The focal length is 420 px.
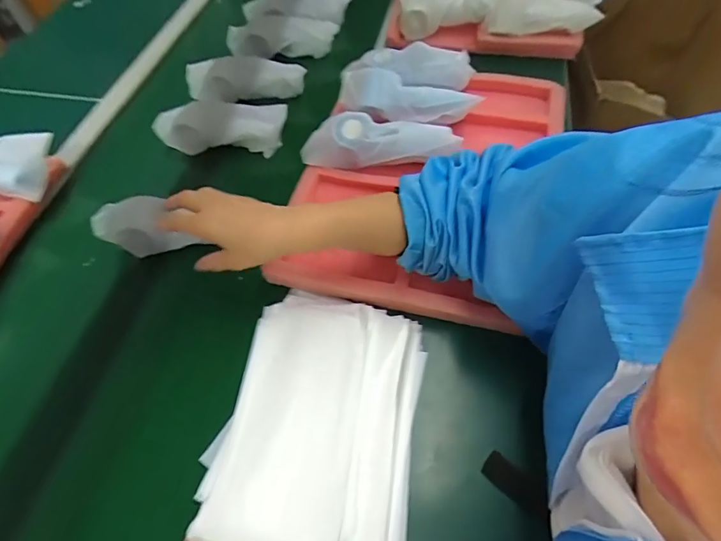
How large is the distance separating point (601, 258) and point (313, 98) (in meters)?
0.699

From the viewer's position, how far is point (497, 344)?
0.471 metres

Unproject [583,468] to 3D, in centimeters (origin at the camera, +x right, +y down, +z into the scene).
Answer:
(12.8, 11.4, 24.3)

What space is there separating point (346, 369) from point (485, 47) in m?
0.597

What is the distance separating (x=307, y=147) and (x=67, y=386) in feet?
1.489

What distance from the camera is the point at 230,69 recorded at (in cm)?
68.0

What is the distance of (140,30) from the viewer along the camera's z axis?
1.344 metres

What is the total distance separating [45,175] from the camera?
0.589 m

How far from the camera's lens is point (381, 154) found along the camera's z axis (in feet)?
1.816

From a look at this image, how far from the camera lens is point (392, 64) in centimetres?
61.2

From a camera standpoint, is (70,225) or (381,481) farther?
(70,225)

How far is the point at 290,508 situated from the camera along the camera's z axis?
37.4 centimetres

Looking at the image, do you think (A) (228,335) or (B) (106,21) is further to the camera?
(B) (106,21)

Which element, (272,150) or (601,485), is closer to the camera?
(601,485)

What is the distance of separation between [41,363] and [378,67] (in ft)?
2.006

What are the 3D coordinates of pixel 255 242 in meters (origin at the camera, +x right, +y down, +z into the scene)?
(-0.102, -0.027, 0.411)

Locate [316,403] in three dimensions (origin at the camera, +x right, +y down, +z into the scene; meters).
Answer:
(-0.044, 0.133, 0.424)

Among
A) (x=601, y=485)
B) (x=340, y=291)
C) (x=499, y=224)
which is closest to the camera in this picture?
(x=601, y=485)

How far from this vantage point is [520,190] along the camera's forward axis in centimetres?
34.5

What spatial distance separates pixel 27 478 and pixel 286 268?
0.419 m

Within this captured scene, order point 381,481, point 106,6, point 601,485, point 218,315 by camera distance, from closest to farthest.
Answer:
point 601,485 < point 381,481 < point 218,315 < point 106,6

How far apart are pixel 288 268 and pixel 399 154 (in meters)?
0.208

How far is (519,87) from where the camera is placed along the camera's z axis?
0.619 meters
